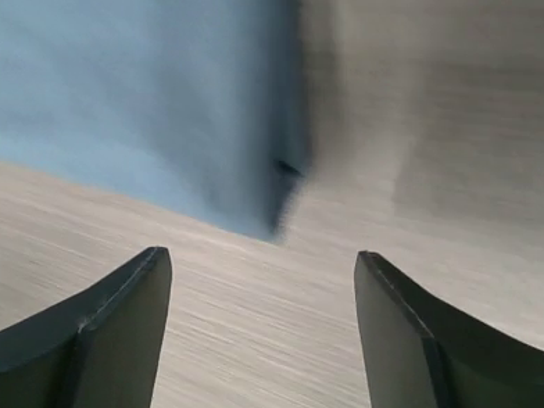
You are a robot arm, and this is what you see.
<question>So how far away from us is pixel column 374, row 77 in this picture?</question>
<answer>Approximately 14.7 cm.</answer>
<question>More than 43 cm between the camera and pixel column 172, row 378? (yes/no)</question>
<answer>no</answer>
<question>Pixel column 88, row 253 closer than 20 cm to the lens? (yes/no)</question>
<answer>no</answer>
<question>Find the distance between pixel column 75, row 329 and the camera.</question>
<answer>Pixel column 75, row 329 sits about 8.6 cm away.</answer>
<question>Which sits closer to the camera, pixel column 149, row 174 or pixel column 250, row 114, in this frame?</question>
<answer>I'd say pixel column 250, row 114.</answer>
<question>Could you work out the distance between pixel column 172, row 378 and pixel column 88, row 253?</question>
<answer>It's about 8.6 cm.</answer>
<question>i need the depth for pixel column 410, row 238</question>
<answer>Its depth is about 17.0 cm.</answer>
